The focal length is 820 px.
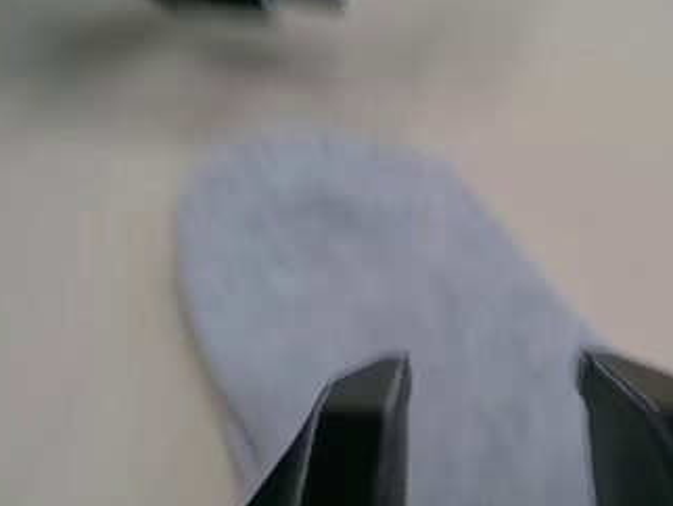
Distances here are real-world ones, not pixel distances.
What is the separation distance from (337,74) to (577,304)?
0.14 meters

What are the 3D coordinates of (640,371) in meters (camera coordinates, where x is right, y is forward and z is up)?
(0.033, 0.086, -0.013)

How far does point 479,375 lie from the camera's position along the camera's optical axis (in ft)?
0.56

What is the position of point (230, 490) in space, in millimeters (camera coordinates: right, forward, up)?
(-21, 166, -48)

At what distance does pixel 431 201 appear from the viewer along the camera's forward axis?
0.711 ft

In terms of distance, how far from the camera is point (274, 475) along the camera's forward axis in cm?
7.4

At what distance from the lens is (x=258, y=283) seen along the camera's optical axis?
7.93 inches

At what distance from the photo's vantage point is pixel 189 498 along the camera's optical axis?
0.17 m

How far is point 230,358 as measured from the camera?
0.18m

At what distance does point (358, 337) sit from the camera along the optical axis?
7.20 inches

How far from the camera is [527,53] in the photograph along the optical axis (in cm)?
29.8

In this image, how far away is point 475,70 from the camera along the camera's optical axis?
0.957 feet

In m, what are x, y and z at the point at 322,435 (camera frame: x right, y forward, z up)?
(-0.001, 0.074, -0.017)
